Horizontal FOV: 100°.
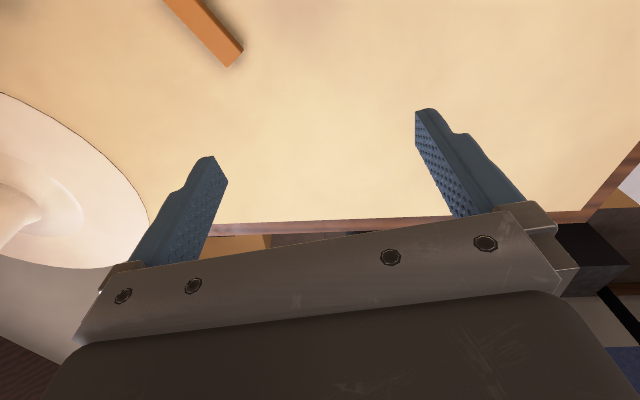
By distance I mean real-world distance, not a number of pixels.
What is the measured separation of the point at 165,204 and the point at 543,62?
457mm

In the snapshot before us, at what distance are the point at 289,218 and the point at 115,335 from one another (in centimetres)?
46.5

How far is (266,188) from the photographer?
1.568 feet

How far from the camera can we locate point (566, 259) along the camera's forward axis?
0.07 meters

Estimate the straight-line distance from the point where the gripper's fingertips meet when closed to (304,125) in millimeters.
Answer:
261

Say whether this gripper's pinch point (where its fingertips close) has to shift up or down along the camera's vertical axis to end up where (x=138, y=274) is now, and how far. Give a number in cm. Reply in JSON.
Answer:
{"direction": "down", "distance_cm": 5.0}

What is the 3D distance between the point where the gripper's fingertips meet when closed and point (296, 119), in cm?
25.8

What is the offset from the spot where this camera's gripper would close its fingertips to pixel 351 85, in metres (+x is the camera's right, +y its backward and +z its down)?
(0.046, -0.210, -0.125)

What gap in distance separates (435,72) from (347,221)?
307 mm

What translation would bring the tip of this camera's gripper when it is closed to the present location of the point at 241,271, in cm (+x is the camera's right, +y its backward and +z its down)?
(-1.6, 8.2, 4.7)

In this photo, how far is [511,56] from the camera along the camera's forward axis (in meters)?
0.34

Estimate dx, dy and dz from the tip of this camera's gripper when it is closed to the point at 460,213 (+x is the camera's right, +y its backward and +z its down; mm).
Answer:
(55, 53, 33)

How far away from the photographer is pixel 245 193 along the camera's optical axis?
48.5 cm

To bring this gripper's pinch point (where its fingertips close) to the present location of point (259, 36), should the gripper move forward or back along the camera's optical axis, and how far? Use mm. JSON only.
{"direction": "forward", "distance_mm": 170}

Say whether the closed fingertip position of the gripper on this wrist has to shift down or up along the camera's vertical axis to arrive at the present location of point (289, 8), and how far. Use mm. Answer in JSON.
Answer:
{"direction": "up", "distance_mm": 187}

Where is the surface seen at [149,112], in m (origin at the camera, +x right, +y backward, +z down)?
(-0.241, -0.382, -0.123)

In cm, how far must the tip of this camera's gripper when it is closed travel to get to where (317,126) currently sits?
26.1

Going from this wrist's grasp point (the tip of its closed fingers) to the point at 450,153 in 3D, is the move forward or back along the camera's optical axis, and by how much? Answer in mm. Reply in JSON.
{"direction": "back", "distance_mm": 46}

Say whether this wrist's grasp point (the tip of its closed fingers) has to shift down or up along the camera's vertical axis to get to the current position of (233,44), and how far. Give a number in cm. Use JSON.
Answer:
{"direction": "up", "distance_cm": 15.2}

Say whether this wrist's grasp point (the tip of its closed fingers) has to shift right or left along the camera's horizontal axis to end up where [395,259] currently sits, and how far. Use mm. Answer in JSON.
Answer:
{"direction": "right", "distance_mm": 21}
